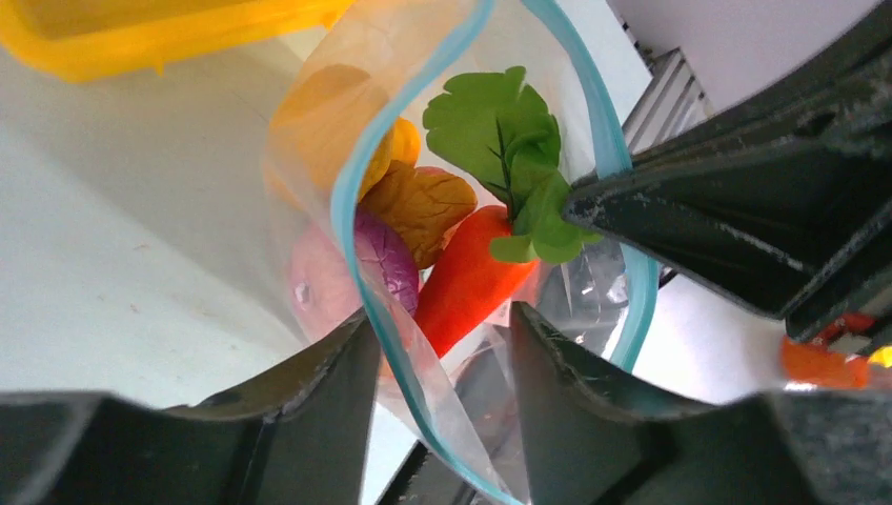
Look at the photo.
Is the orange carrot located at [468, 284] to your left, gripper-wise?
No

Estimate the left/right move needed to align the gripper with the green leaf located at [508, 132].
Right: 1.0 inches

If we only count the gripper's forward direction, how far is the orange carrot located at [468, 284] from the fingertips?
1.6 inches

